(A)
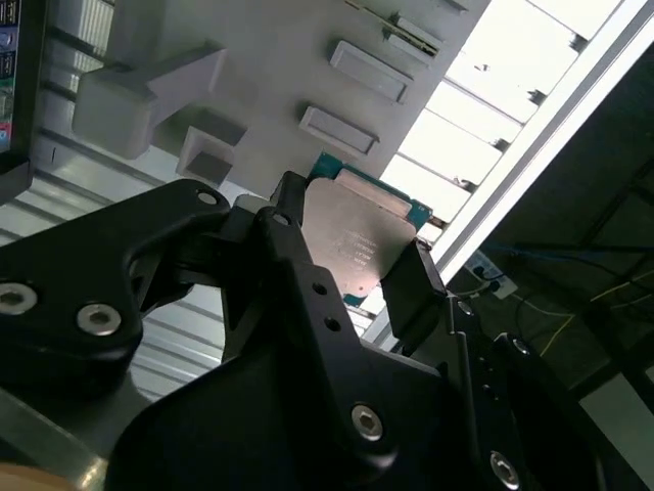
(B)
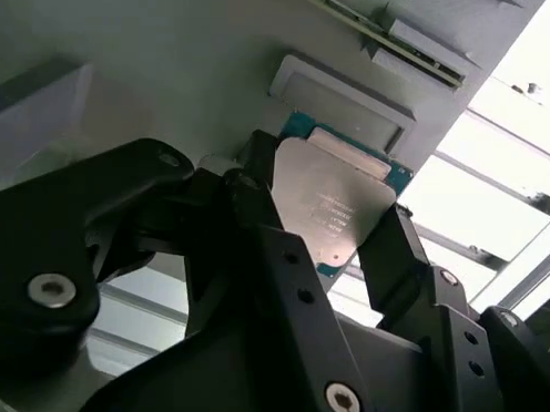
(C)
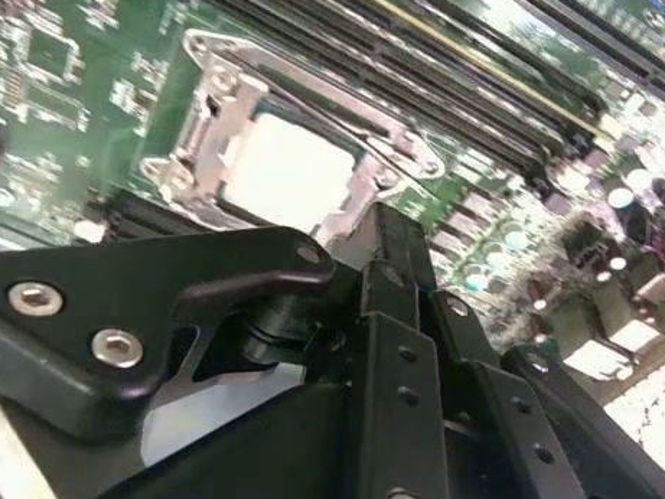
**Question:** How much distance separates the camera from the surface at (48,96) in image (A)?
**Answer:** about 306 mm

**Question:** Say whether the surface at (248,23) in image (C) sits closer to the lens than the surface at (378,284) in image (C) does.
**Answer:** no

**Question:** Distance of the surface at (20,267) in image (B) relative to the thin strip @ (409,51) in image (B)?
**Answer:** about 128 mm

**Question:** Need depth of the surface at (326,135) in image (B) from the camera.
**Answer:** about 134 mm

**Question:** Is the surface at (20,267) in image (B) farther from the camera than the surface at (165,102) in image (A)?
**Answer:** no

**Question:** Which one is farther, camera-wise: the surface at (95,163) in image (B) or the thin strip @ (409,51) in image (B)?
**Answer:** the thin strip @ (409,51) in image (B)

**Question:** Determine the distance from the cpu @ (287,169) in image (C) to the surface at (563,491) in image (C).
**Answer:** about 162 mm

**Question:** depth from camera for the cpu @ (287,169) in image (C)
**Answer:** about 216 mm

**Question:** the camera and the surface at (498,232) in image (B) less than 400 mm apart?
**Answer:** yes

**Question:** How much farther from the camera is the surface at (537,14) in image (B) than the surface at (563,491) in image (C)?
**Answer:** 86 mm

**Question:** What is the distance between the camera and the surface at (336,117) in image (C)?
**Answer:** about 206 mm

